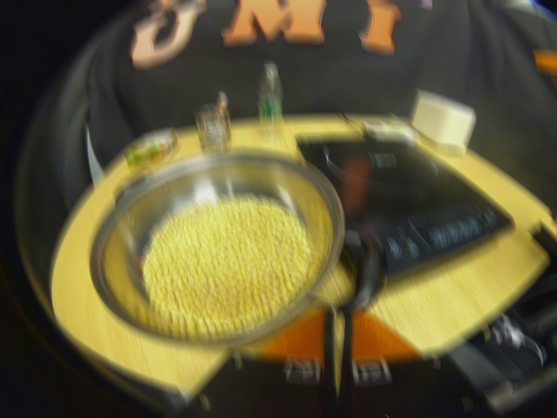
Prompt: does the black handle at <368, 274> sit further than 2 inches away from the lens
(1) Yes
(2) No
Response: 1

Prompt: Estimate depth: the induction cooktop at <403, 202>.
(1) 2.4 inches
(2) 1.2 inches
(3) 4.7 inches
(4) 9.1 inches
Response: 4

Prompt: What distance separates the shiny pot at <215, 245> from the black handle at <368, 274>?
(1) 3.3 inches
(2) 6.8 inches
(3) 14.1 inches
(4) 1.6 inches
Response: 2

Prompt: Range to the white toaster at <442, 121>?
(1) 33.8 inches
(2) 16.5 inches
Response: 2

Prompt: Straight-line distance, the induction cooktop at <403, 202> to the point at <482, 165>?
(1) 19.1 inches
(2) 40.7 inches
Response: 1

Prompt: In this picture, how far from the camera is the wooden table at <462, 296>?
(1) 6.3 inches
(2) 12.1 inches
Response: 1

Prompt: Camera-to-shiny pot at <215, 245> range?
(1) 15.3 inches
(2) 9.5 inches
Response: 2

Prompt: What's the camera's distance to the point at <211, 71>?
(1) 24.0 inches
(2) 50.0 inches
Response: 1

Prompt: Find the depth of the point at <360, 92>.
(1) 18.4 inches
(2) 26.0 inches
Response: 2

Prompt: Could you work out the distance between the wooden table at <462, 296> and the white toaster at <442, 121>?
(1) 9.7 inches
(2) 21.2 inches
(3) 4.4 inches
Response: 2

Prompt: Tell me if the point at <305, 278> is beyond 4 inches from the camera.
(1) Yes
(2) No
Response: 1

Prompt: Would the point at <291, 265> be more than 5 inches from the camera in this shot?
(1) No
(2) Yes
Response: 2

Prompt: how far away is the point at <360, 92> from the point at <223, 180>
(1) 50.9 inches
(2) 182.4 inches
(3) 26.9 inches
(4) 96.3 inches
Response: 3

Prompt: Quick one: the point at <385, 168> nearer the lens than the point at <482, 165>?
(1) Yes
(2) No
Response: 1

